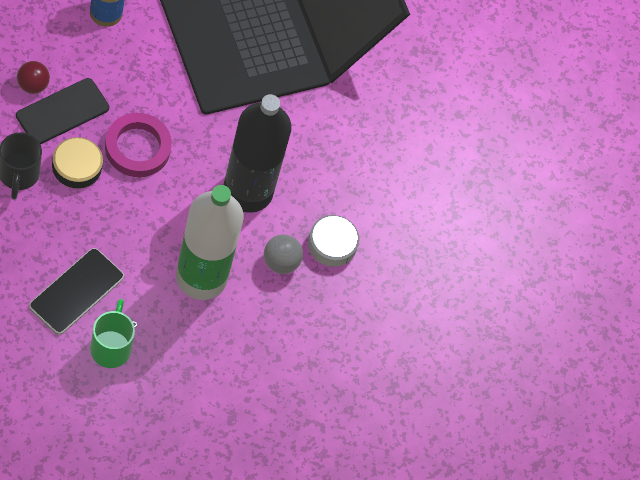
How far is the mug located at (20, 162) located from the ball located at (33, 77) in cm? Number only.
15

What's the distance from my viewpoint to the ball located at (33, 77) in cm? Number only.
435

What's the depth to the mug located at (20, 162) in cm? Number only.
433

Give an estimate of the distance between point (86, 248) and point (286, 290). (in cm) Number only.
34

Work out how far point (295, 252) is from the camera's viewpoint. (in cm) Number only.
427

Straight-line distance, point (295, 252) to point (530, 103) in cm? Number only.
56

